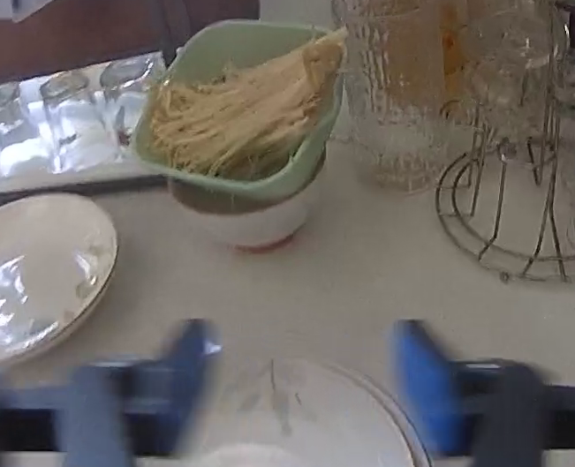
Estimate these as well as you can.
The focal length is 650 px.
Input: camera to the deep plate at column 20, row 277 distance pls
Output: 0.51 metres
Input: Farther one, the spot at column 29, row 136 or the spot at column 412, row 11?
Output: the spot at column 29, row 136
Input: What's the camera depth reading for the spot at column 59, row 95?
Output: 0.58 metres
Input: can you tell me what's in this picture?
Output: a pale tabletop with white plates, a green square bowl of dry straw-like fibers sitting on a white bowl, some clear glassware and a wire rack, with blurry gripper fingers at the bottom.
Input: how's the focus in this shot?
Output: the tabletop items are fairly clear but a bit soft, while the gripper at the bottom edge is very blurry.
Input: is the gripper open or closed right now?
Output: it looks open
